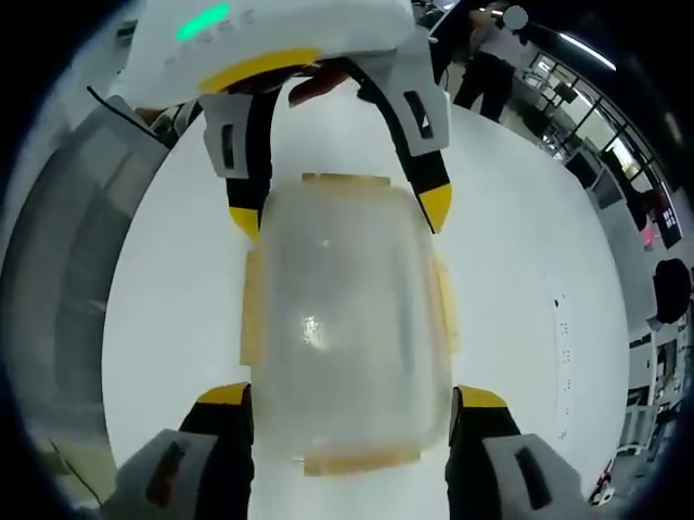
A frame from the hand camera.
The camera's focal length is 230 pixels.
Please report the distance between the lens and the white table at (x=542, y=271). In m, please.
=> The white table at (x=542, y=271) sits about 0.239 meters away.
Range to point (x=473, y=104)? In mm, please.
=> I'd say 1303 millimeters.
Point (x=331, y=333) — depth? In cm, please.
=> Maybe 14.7 centimeters.
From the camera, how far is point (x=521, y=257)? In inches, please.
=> Roughly 9.4 inches.
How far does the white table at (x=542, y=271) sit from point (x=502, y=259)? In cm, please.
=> That's roughly 9.2 centimeters.
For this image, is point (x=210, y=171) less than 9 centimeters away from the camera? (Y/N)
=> N
